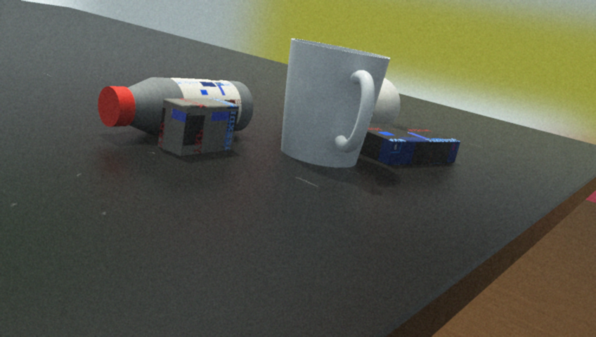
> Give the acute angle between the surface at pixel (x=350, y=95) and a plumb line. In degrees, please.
5°.
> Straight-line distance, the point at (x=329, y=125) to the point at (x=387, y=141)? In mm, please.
80 mm.
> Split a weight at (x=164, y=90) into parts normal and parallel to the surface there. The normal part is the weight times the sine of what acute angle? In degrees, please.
44°.
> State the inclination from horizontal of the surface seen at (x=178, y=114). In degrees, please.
90°.
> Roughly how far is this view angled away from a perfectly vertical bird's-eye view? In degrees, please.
74°.
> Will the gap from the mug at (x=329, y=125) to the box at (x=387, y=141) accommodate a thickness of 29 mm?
No.
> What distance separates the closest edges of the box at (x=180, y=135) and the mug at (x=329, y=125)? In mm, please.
44 mm.
